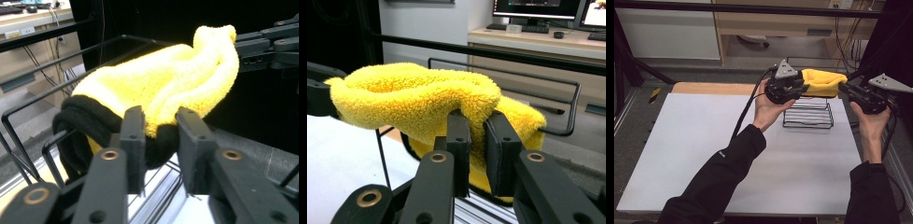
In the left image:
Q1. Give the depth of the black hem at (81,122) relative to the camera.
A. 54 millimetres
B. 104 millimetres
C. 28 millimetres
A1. B.

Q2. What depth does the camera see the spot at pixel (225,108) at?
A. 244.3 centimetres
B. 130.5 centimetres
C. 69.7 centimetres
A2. B.

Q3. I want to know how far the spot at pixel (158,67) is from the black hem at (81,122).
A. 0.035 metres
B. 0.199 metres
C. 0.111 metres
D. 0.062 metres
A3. D.

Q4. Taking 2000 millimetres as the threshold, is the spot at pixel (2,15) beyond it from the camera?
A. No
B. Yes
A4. A.

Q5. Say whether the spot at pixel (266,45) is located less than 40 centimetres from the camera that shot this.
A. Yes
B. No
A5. A.

